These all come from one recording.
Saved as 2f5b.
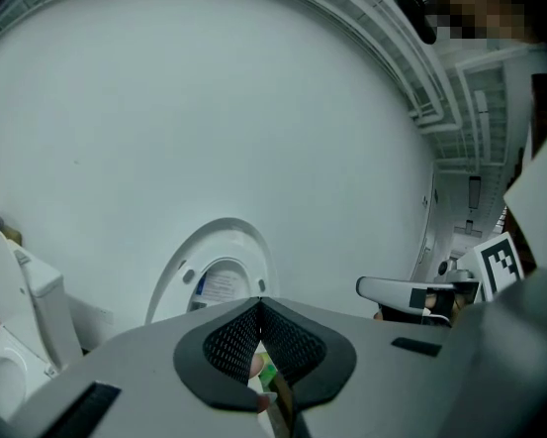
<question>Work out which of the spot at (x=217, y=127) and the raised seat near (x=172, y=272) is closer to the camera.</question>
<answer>the raised seat near (x=172, y=272)</answer>
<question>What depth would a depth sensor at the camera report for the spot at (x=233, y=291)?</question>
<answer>0.457 m</answer>
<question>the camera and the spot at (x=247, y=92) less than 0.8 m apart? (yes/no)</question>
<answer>yes</answer>
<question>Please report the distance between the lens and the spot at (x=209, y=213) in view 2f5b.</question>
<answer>0.486 m</answer>
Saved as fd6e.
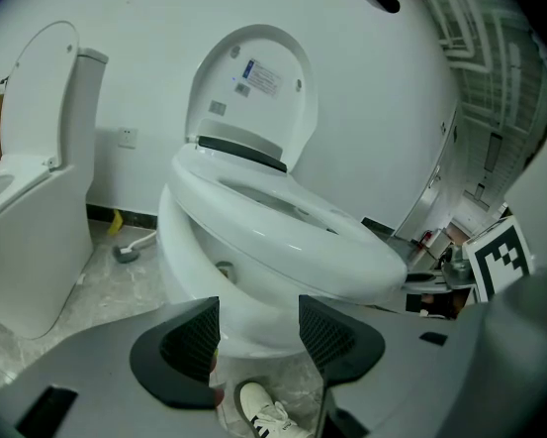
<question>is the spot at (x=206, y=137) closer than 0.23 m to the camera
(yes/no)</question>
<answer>no</answer>
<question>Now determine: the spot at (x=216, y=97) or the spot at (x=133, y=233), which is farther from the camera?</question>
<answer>the spot at (x=133, y=233)</answer>
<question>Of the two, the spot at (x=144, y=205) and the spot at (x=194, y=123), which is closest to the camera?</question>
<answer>the spot at (x=194, y=123)</answer>
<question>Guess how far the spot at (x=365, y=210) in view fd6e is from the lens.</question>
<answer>1.167 m</answer>
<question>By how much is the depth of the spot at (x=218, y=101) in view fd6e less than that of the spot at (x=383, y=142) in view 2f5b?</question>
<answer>0.508 m</answer>
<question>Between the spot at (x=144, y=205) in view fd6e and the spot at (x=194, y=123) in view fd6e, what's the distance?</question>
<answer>0.481 m</answer>
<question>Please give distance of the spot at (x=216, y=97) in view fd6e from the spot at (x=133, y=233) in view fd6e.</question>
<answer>0.709 m</answer>
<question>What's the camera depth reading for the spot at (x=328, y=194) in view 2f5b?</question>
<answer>0.699 m</answer>
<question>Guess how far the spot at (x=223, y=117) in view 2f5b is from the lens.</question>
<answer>0.472 m</answer>
